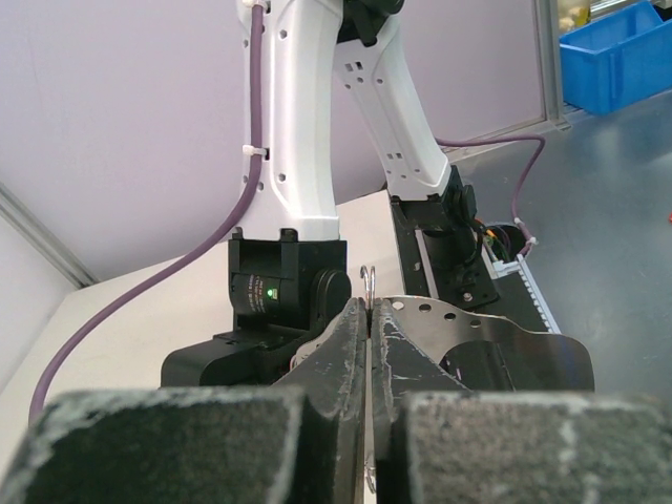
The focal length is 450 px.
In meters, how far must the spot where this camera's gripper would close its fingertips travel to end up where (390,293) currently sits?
0.482

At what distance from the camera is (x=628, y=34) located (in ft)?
2.603

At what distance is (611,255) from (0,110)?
3.221 ft

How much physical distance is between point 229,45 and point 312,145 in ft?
1.740

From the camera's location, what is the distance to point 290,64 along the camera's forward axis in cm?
29.7

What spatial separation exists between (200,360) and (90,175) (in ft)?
2.518

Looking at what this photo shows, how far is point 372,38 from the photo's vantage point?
366 millimetres

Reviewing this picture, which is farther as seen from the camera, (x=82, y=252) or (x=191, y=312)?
(x=82, y=252)

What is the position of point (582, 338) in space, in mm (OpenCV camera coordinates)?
(262, 92, 456)

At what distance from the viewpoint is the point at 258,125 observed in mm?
311

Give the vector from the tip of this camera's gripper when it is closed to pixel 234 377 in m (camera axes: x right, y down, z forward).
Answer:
(-0.071, 0.056, 0.122)

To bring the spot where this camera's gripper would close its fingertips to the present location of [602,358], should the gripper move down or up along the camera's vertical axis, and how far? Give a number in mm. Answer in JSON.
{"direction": "down", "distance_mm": 89}

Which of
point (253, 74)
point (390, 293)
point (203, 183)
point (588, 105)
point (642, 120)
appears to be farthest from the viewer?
point (203, 183)

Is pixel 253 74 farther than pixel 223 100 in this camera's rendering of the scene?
No

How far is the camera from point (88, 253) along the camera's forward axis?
100.2 cm

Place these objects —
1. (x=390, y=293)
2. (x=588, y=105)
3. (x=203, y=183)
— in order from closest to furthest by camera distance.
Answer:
(x=390, y=293) → (x=588, y=105) → (x=203, y=183)

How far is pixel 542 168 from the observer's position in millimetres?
699

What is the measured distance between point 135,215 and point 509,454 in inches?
39.68

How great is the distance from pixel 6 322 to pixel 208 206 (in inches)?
15.98

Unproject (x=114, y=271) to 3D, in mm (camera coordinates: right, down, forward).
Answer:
(-483, 43, 1035)

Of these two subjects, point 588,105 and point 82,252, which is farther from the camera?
point 82,252

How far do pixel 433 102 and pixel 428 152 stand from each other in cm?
37.2

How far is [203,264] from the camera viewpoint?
87.2 cm

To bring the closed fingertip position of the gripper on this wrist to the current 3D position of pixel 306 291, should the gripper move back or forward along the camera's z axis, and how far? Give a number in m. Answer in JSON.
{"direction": "forward", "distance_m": 0.155}

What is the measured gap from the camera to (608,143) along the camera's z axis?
0.683 metres

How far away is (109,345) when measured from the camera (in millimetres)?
786

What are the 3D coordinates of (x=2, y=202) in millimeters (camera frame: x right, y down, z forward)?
(-624, -94, 900)
